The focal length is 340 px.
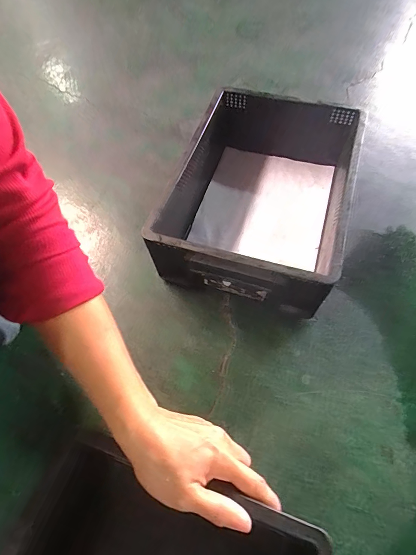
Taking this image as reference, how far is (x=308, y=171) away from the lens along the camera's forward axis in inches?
25.77

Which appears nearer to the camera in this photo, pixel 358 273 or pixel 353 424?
pixel 353 424

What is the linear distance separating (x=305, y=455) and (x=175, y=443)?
0.658ft

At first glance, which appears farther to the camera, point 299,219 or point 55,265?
point 299,219

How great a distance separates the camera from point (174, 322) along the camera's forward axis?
49.0 cm

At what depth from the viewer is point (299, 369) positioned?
0.451m

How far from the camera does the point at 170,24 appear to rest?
3.071 ft

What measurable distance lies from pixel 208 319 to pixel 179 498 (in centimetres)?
25.4

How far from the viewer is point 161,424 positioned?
0.946 feet

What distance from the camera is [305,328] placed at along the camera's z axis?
477mm

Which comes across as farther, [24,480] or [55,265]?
[24,480]

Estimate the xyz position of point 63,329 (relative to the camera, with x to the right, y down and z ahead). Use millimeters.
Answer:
(-112, 40, 263)

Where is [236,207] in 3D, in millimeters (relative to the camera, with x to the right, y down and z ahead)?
(49, -121, 584)

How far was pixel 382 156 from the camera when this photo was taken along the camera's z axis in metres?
0.693

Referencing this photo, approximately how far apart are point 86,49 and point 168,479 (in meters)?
1.169

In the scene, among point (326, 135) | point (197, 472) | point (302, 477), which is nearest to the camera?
point (197, 472)

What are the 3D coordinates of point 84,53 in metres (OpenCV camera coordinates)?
(-0.367, -0.668, 1.007)

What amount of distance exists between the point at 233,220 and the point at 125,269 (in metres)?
0.199

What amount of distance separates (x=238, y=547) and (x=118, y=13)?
4.444 ft

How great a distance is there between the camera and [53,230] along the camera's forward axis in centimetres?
25.2

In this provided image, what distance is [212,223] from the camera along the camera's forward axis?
1.870 feet

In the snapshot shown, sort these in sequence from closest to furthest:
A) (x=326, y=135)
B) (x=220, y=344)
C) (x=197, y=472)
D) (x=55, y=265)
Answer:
(x=55, y=265) < (x=197, y=472) < (x=220, y=344) < (x=326, y=135)

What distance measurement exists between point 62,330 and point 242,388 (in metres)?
0.258
